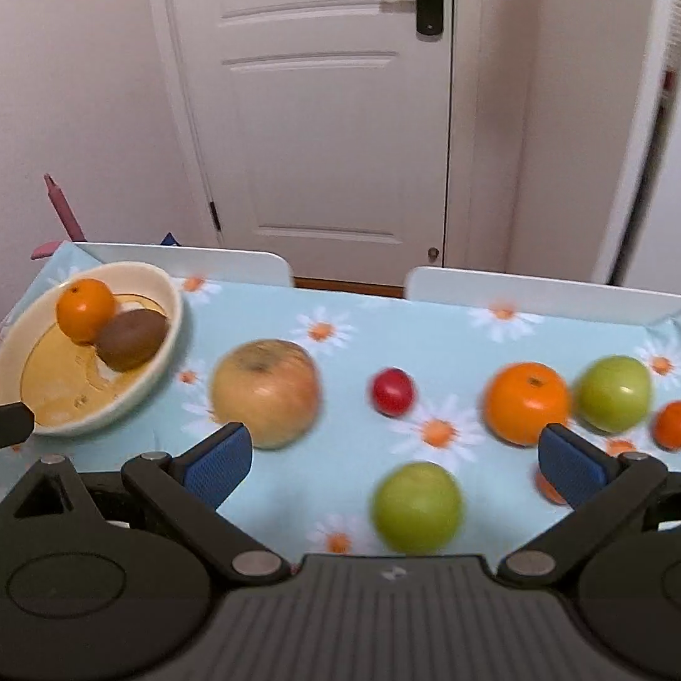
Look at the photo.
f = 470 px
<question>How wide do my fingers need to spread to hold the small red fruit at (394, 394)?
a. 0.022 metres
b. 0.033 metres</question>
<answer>b</answer>
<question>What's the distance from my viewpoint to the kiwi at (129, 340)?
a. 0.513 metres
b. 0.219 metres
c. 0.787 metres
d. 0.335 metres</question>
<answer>d</answer>
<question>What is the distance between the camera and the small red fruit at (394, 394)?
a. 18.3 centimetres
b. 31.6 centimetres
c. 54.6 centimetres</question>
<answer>b</answer>
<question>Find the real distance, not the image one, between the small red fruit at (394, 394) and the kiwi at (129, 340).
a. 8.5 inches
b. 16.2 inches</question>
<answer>a</answer>
